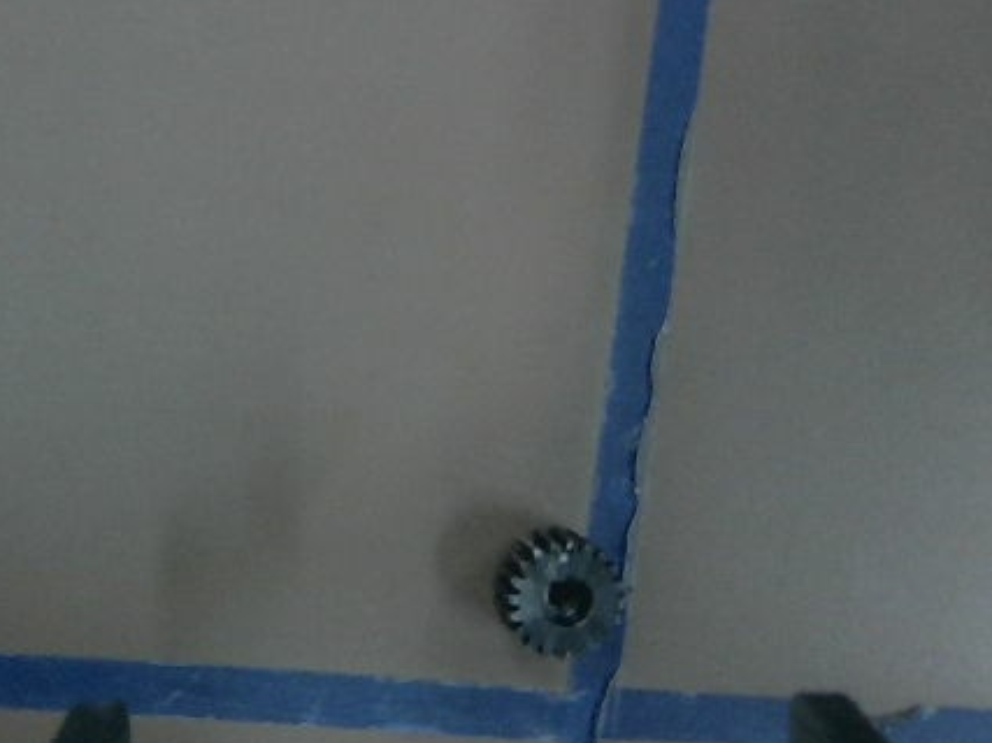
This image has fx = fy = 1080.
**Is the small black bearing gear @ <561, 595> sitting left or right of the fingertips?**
right

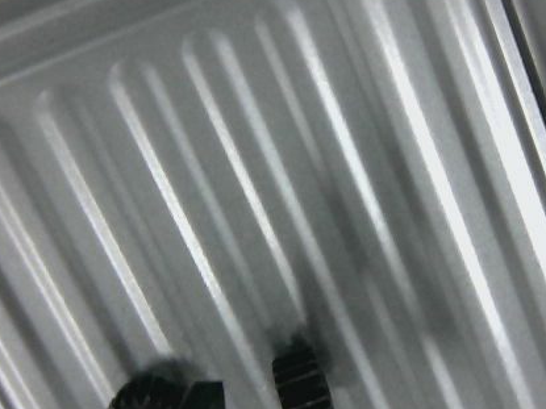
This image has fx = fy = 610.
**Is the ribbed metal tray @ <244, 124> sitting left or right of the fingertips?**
left

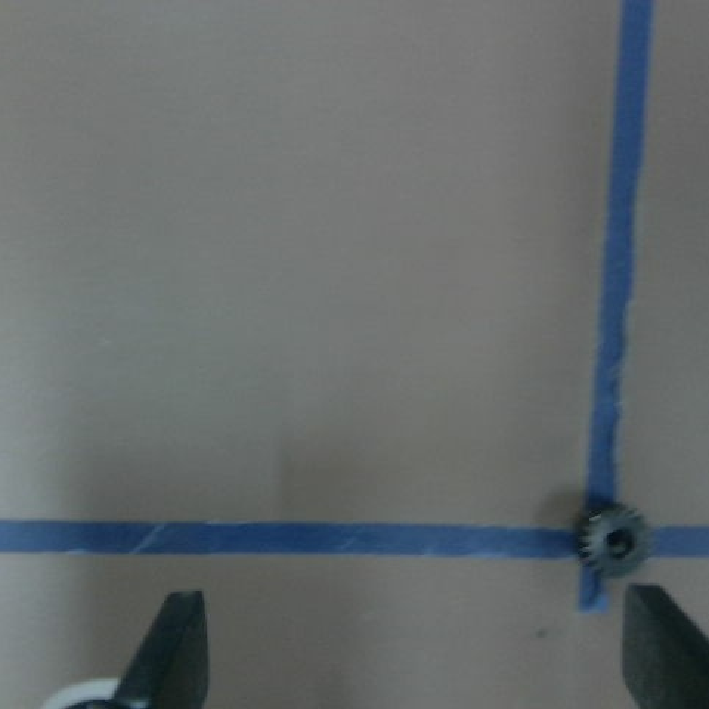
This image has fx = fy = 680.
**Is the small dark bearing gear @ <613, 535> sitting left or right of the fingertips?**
right

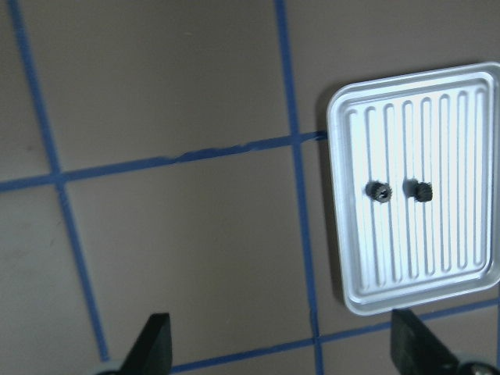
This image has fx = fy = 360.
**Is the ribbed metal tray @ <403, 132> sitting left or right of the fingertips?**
right

